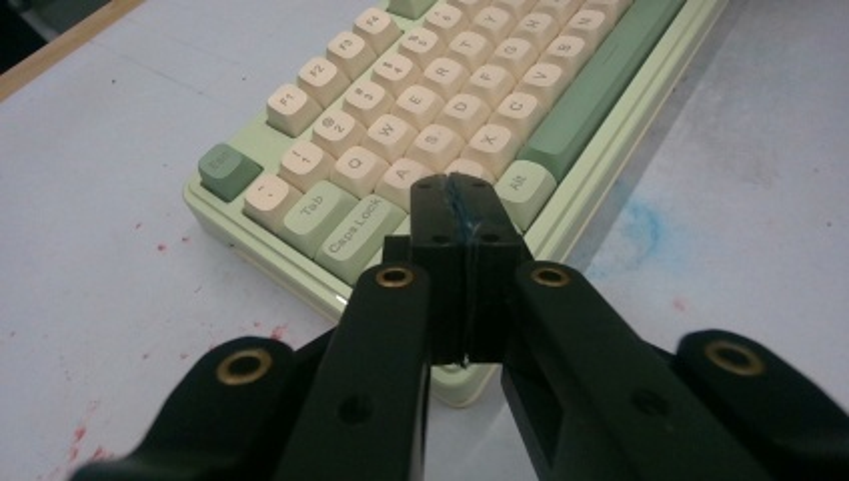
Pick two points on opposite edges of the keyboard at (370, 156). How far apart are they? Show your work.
Actual size ≈ 20.7 cm
Opposite edges: (186, 203), (675, 80)
Size in pixels = sqrt((675 - 186)^2 + (203 - 80)^2) = 504 px
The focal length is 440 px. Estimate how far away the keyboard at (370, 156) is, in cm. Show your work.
Depth = focal length * actual size / size in pixels = 440 * 20.7 / 504 = 18.1 cm
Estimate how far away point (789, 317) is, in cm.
13.5
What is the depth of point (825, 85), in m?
0.177
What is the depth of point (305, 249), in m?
0.151
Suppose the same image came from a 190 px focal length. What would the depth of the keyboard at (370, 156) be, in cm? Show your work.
Depth = focal length * actual size / size in pixels = 190 * 20.7 / 504 = 7.8 cm
